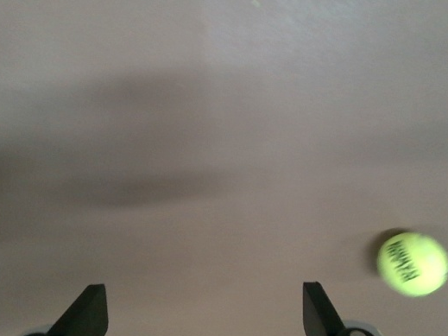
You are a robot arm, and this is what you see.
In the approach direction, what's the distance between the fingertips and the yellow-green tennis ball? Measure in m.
Depth-wise, along the approach, the yellow-green tennis ball lies in front of the fingers by 0.190 m.
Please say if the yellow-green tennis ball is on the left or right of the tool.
Relative to the end effector, the yellow-green tennis ball falls on the right.
